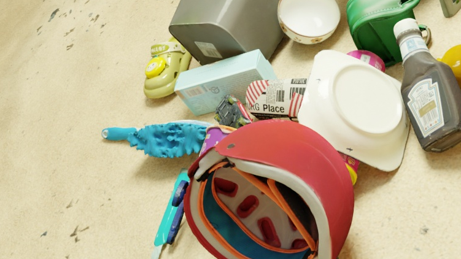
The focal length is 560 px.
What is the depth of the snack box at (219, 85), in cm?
101.5
